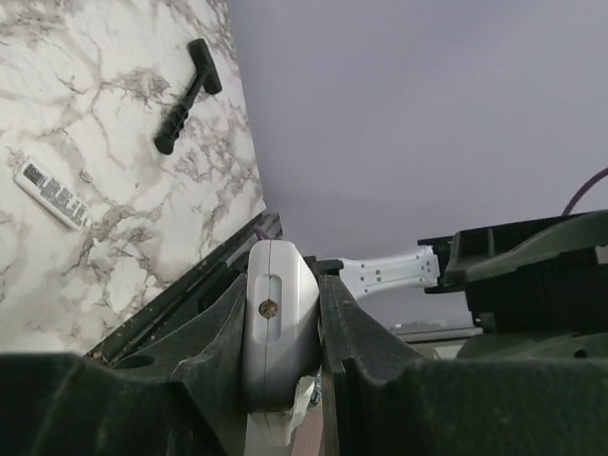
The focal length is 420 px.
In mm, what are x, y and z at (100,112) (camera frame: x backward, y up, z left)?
(-352, 98, 172)

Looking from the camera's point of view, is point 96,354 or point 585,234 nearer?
point 585,234

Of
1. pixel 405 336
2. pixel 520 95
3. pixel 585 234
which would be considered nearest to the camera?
pixel 585 234

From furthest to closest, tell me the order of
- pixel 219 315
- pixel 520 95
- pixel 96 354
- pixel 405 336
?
pixel 405 336 > pixel 520 95 > pixel 96 354 > pixel 219 315

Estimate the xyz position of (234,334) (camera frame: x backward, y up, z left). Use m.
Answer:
(-0.090, -0.023, 0.015)

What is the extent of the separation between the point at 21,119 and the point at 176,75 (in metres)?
0.257

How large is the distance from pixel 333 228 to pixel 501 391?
2.646 feet

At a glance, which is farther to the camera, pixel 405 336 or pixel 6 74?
pixel 405 336

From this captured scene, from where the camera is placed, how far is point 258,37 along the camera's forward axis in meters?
0.761

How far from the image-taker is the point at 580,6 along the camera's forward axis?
66.6cm

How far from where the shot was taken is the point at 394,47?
0.730m

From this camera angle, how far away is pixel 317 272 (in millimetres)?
518

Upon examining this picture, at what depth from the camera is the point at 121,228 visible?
1.182 ft

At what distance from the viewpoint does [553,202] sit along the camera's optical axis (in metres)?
0.750

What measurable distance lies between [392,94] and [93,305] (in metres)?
0.619

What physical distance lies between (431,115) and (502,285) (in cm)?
53.5

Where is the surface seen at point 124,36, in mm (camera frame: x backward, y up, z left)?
(-401, 185, 173)

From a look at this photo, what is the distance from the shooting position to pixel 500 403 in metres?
0.031

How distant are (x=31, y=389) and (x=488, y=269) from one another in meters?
0.230

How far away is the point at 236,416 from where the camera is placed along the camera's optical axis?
0.163 feet

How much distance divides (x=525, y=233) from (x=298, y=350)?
9.50 inches

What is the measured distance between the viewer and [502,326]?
0.280m

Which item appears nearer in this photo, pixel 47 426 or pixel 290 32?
pixel 47 426
